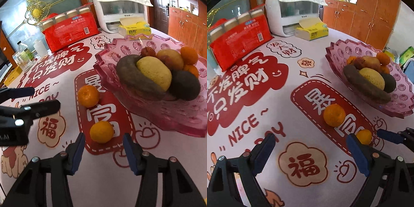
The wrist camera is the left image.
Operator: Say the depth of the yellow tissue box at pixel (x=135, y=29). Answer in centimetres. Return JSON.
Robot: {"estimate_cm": 31.8}
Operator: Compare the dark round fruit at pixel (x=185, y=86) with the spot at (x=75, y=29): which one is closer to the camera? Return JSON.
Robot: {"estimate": "dark round fruit at pixel (x=185, y=86)"}
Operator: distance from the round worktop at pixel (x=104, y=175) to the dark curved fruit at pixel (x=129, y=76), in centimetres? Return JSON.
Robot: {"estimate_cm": 14.6}
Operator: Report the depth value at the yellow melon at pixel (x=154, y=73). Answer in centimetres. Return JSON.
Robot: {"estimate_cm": 12.2}
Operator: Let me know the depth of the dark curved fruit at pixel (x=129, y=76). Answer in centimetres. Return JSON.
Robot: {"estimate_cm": 12.4}
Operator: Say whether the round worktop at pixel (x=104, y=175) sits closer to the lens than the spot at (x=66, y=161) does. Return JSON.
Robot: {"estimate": false}
